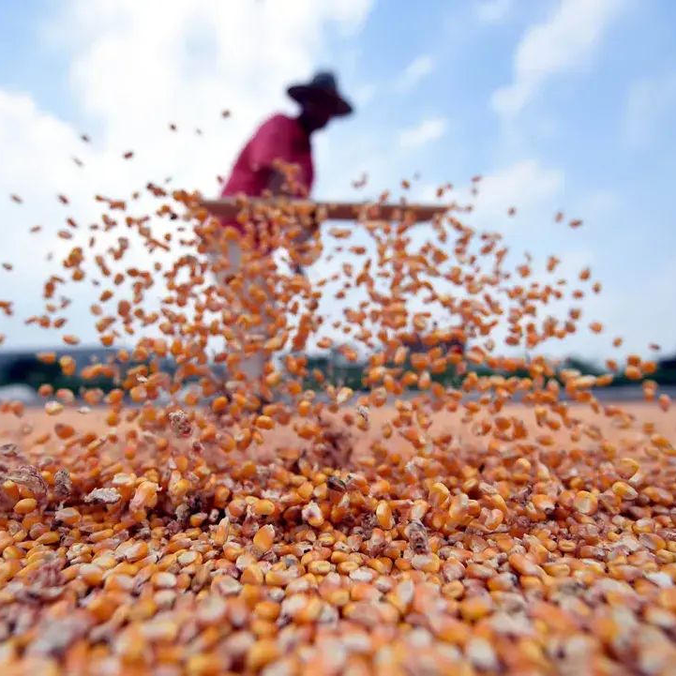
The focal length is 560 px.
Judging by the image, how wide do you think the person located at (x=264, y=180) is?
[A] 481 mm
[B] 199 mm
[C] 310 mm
[A] 481 mm
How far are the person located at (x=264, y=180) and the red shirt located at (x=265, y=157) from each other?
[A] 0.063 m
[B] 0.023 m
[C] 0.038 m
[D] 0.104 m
[D] 0.104 m
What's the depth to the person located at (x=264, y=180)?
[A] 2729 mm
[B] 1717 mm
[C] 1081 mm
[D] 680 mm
[A] 2729 mm
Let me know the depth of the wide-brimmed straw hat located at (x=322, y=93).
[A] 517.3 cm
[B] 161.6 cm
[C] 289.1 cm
[C] 289.1 cm
